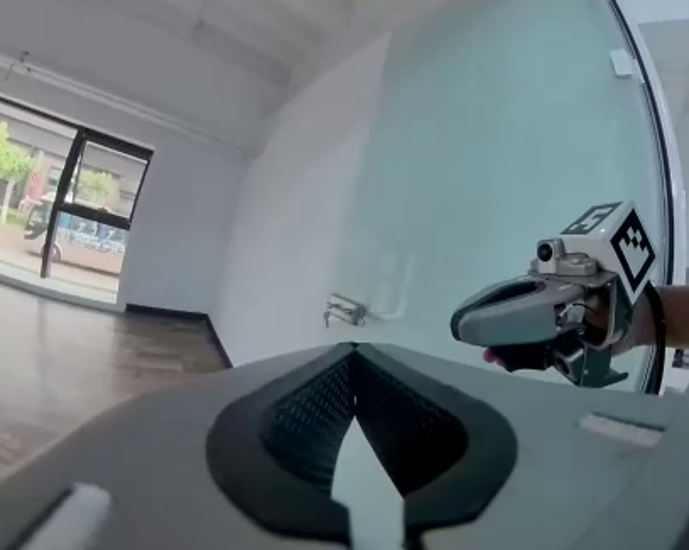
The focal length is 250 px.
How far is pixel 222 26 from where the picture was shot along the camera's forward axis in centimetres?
182.5

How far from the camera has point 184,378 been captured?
1801mm

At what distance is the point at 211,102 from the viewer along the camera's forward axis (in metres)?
2.212

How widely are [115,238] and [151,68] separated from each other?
1.935 metres

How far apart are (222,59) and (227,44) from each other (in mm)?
216

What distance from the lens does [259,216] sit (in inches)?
79.87

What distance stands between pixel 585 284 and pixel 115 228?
360.1cm

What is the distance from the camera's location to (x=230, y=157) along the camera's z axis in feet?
8.602

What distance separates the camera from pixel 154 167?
223.7cm

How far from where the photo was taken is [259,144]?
8.325ft

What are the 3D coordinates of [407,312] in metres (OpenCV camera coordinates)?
(0.170, 0.106, 0.689)

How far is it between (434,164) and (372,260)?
14.11 inches

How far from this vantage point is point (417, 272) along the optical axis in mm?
677

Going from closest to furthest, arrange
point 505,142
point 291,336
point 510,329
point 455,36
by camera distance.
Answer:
point 510,329
point 505,142
point 455,36
point 291,336

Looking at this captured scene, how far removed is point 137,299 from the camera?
98.16 inches

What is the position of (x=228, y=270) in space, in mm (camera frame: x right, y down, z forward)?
(-1195, -16, 2546)

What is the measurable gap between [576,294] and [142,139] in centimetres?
335.5

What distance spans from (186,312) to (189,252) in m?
0.735

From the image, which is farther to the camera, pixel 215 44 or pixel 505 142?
pixel 215 44

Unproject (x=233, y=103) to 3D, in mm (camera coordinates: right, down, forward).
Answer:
(-1286, -1877, 2332)

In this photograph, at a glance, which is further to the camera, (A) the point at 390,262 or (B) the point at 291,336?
(B) the point at 291,336

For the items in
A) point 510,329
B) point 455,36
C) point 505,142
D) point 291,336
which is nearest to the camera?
point 510,329

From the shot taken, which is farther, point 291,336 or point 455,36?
point 291,336
